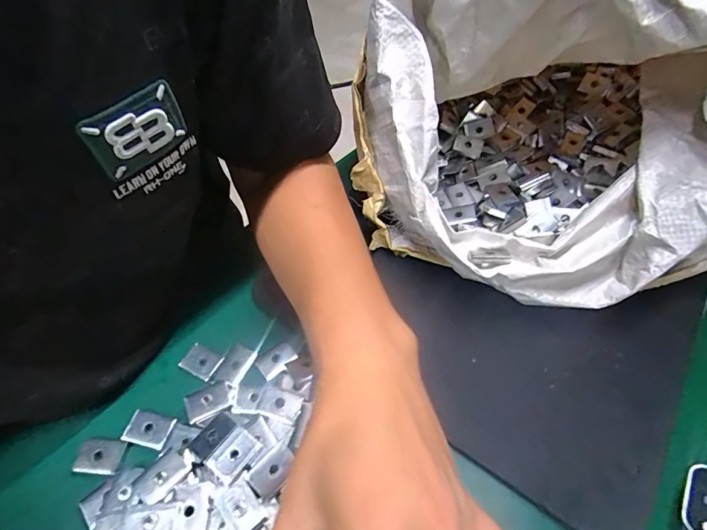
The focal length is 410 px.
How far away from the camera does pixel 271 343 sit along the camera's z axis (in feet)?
1.002

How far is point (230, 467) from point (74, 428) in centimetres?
11.1

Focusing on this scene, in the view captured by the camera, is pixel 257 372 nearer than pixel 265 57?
No

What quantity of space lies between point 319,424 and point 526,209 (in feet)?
0.839

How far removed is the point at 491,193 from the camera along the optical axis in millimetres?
360

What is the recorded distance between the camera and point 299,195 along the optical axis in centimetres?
28.4

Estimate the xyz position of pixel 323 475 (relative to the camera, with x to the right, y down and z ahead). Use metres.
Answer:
(-0.012, 0.087, 0.172)

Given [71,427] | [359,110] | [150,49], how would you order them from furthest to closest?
1. [359,110]
2. [71,427]
3. [150,49]

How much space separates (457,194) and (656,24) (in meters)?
0.180

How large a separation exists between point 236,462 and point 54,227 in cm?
16.1

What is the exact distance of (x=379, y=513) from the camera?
15.0 cm

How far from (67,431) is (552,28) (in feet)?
1.451

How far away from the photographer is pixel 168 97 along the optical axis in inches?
7.68

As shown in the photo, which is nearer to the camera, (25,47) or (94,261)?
(25,47)

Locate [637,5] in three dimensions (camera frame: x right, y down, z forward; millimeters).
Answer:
(177, -162, 252)

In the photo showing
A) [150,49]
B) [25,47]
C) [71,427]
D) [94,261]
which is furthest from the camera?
[71,427]

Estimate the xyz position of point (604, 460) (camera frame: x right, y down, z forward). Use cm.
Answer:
(15.1, 11.8, 24.7)

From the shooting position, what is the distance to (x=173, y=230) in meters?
0.260

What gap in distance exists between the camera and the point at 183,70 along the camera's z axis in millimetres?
197

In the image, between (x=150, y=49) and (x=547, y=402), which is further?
(x=547, y=402)

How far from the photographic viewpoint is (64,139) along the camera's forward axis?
0.173 meters

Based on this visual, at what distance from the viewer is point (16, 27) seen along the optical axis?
0.150 metres

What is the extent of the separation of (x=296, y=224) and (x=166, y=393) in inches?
5.99
